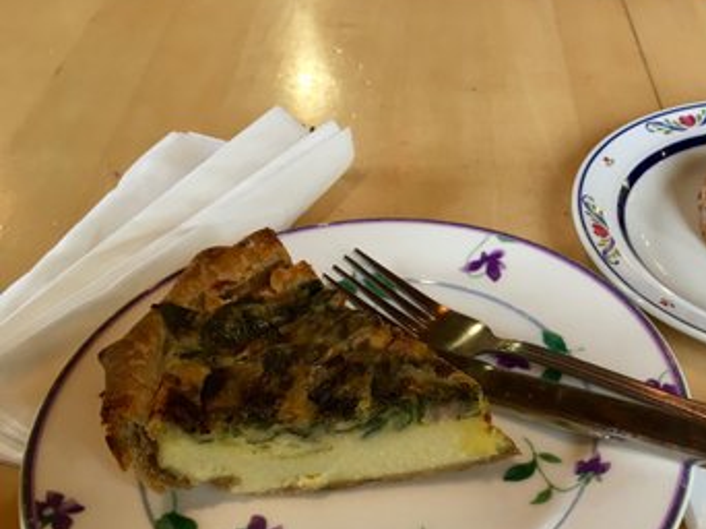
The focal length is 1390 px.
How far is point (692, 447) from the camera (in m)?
0.413
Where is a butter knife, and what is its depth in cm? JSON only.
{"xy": [624, 418], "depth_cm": 42.3}
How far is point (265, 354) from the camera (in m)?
0.435
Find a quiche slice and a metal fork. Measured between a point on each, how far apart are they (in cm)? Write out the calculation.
Quiche slice: pixel (281, 387), depth ≈ 42.6 cm
Metal fork: pixel (482, 339), depth ≈ 46.4 cm
Gap across the image ≈ 6.1 cm
Depth gap = 46.4 − 42.6 = 3.8 cm
Distance = √(gap across the image² + depth gap²) = √(6.1² + 3.8²) = 7.2 cm
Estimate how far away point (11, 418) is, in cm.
43.6
